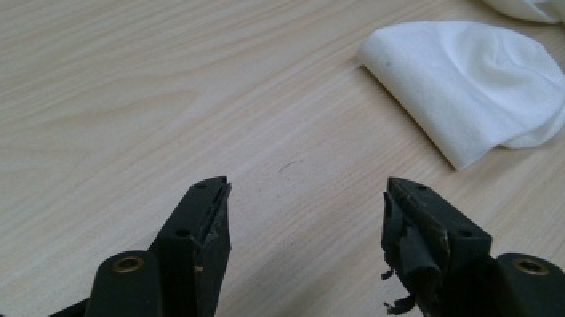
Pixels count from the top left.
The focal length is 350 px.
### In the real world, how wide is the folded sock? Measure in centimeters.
8.7 cm

